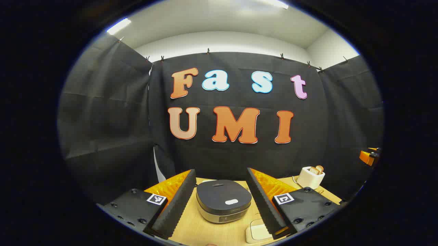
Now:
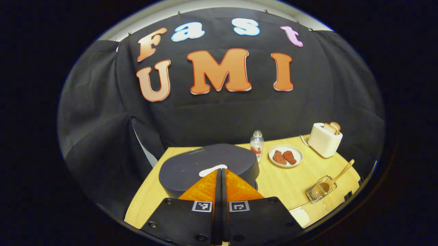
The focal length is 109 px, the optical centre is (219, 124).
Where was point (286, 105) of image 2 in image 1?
[282, 153]
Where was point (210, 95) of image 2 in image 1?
[226, 143]
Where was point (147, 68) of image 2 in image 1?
[179, 108]
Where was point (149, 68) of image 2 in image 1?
[180, 109]
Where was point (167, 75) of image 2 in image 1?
[196, 120]
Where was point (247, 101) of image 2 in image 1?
[252, 150]
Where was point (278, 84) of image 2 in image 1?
[279, 138]
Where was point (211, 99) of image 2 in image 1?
[225, 146]
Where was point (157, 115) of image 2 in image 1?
[178, 148]
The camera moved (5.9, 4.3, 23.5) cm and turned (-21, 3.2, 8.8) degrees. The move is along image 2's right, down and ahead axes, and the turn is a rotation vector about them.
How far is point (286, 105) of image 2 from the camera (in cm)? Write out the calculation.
In image 1: (282, 153)
Lens distortion: too large to triangulate
Depth by eye ≈ 63.1 cm
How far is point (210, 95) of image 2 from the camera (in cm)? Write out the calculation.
In image 1: (226, 143)
Lens distortion: too large to triangulate
Depth by eye ≈ 62.7 cm
